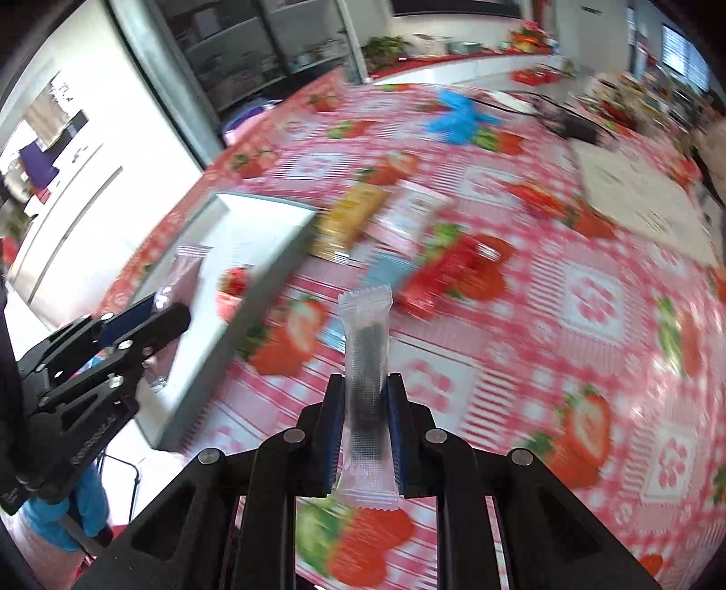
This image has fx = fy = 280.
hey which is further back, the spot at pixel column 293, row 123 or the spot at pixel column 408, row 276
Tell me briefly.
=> The spot at pixel column 293, row 123 is more distant.
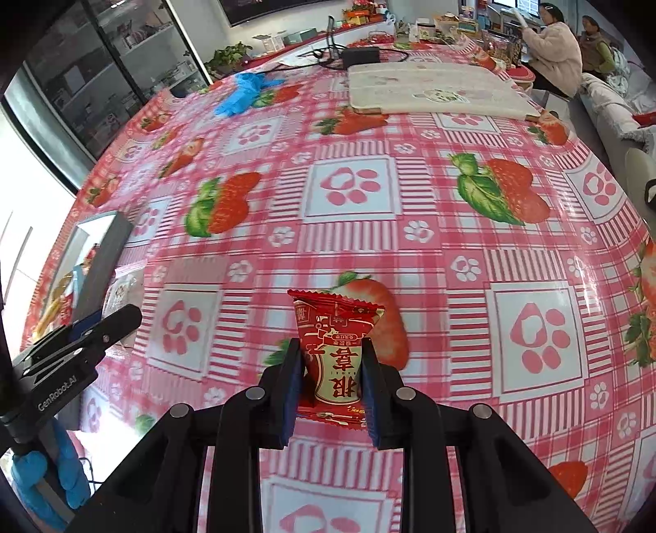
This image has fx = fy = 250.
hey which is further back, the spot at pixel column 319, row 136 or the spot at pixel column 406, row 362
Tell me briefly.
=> The spot at pixel column 319, row 136 is more distant.
